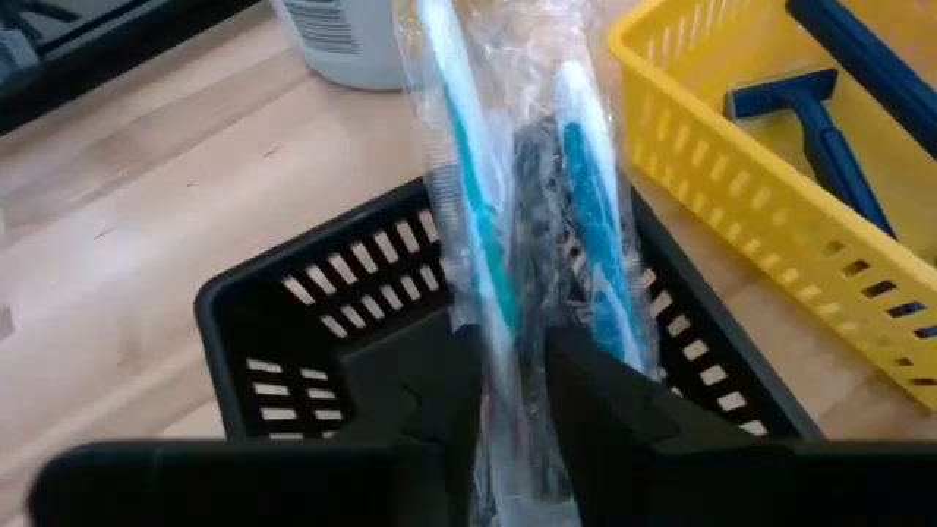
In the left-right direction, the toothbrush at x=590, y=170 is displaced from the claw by 1.5cm right.
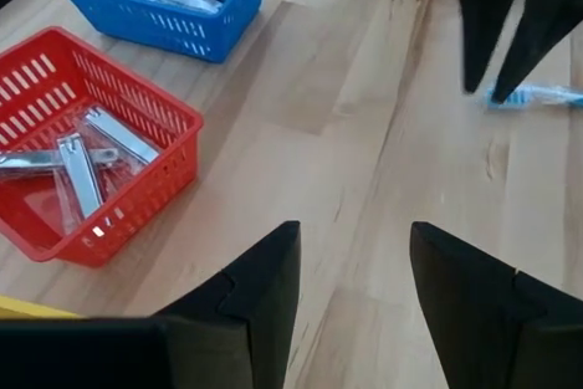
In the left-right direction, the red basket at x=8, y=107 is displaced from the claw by 22.8cm left.
